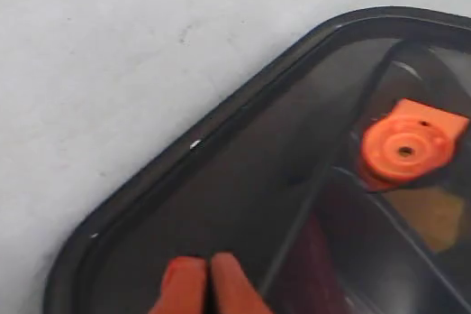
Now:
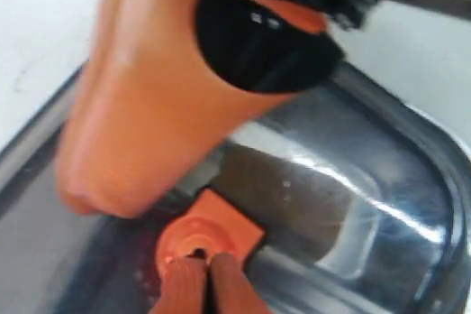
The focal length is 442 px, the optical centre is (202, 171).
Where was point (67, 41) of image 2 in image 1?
[221, 14]
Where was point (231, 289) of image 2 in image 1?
on the gripper
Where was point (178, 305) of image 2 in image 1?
on the gripper
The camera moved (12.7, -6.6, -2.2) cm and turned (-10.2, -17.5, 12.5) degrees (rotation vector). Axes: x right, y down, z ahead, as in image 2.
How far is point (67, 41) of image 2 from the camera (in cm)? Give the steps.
Same point in image 1: (221, 14)
Lens distortion: small
Without the rotation = (221, 14) rotated by (10.2, 17.5, -12.5) degrees = (320, -109)
Parallax in x = 320 - 67 = 253 px
Pixels from centre = 320 - 202 = 118 px
Depth = (focal length * move right - pixels from centre * move ahead) / parallax = (442 * 12.7 - 118 * (-2.2)) / 253 = (5613.4 - (-259.6)) / 253 = 5873 / 253 = 23.2 cm
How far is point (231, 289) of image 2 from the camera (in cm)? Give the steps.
Same point in image 1: it moves with the camera, so can't triangulate
Depth: about 9.5 cm
